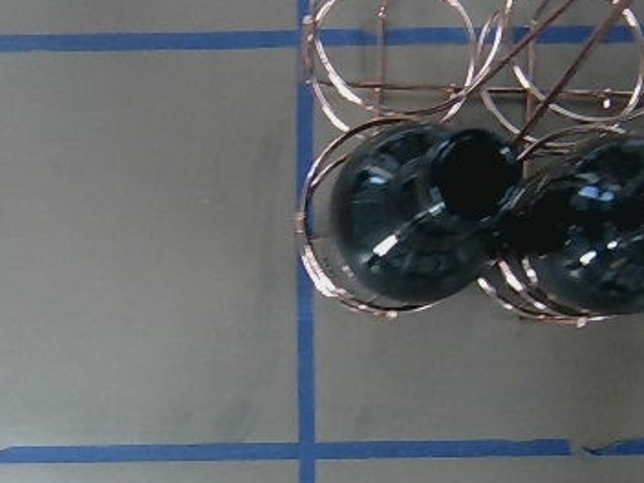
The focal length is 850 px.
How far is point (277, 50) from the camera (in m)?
0.487
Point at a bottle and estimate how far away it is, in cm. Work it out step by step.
Pixel: (421, 247)
Endpoints: (411, 305), (432, 125)
Size in the image = √((432 − 411)² + (305 − 125)²) = 181 px
Actual size ≈ 7.0 cm
Depth = focal length × actual size ÷ size in the image = 850 × 7.0 ÷ 181 = 32.9 cm
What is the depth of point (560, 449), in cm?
49.3
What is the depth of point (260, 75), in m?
0.487
